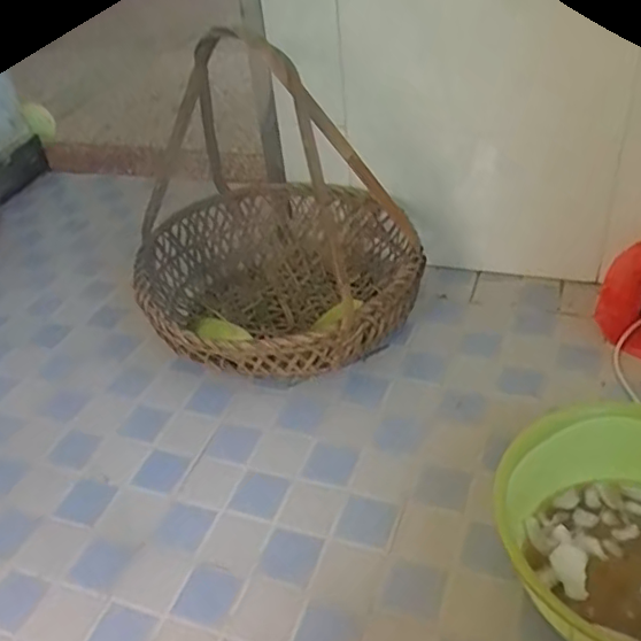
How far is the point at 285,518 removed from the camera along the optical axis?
837 mm

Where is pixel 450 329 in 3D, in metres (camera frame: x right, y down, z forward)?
(0.217, 0.014, 1.119)

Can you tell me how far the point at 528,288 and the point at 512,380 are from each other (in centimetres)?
24.3

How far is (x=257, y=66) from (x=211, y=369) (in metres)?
0.52

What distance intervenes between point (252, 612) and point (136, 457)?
0.34 meters

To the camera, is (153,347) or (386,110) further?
(386,110)

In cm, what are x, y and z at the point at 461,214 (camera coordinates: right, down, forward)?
(28.0, -21.1, 133.7)

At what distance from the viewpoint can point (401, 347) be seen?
3.545ft

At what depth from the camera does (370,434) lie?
93.4 centimetres

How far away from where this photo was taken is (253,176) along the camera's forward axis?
1842mm

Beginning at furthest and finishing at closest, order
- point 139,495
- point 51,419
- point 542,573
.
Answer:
point 51,419, point 139,495, point 542,573

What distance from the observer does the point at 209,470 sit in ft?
2.99

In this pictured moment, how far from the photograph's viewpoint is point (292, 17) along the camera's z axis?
1.06 m

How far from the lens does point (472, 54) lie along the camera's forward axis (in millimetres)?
1292

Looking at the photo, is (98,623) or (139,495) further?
(139,495)

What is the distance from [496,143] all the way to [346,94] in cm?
35.1

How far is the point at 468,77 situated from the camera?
4.311 feet

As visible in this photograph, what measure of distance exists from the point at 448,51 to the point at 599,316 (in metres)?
0.58

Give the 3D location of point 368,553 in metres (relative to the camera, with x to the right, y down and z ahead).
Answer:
(0.056, 0.272, 0.785)

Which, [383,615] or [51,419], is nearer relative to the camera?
[383,615]

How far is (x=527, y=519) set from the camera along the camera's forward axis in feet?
2.53

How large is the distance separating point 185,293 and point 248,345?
35.5cm

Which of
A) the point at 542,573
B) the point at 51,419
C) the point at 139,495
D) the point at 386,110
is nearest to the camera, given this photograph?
the point at 542,573
